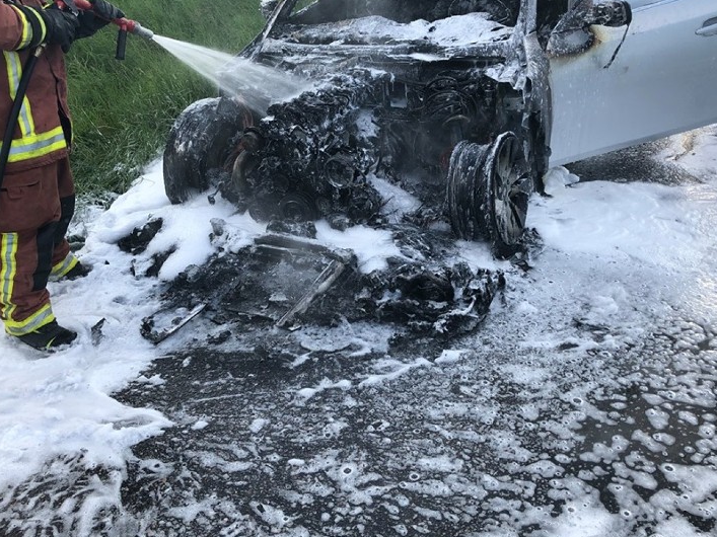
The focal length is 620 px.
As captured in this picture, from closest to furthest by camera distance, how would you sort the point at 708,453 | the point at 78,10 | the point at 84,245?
the point at 708,453
the point at 78,10
the point at 84,245

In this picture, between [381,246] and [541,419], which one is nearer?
[541,419]

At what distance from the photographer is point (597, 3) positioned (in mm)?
3612

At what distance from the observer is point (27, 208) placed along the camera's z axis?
2.91 meters

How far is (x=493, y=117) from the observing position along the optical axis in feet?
11.8

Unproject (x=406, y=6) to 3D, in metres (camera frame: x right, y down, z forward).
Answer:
(0.37, -2.04, 4.78)

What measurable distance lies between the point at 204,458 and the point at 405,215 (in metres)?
1.86

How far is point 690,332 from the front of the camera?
3057 millimetres

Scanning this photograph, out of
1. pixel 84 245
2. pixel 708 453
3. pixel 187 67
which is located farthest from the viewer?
pixel 187 67

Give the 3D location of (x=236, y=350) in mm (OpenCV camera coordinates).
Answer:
(-608, 407, 3129)

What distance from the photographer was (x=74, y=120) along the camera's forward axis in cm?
561

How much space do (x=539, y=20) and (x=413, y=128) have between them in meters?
1.34

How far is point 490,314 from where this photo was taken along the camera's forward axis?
3.26 m

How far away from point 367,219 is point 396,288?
0.59 metres

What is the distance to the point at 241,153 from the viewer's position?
12.0ft

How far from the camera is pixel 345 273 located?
3247mm

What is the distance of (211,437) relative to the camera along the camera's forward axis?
2.62 meters

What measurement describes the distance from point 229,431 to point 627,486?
1565mm

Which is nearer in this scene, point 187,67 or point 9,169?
point 9,169

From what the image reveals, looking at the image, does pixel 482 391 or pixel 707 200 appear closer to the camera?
pixel 482 391

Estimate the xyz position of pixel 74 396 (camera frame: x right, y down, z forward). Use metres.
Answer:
(-1.28, 0.58, 2.83)

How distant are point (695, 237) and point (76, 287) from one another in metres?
3.75

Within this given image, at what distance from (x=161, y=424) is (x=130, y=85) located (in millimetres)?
4525
